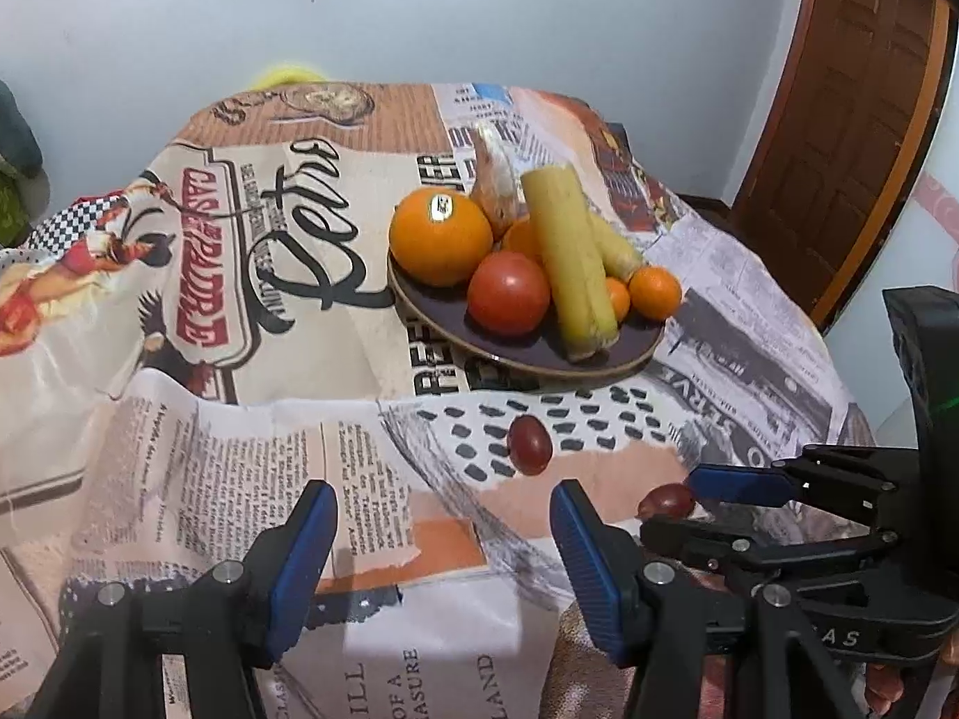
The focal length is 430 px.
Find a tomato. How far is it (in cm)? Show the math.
Location: (508, 289)
Edges: (488, 331), (529, 258)
Size in pixels = sqrt((529 - 488)**2 + (331 - 258)**2) = 84 px
Real size ~ 4.7 cm
Distance from the camera = focal length * real size / size in pixels = 430 * 4.7 / 84 = 24.1 cm
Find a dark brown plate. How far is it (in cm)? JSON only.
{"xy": [442, 307], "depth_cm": 26.2}
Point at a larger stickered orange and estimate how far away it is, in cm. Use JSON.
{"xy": [438, 232], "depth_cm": 23.5}
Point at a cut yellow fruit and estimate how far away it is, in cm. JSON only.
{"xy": [558, 214], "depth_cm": 21.3}
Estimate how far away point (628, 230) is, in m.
0.37
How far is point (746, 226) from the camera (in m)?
1.73
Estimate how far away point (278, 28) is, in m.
0.84
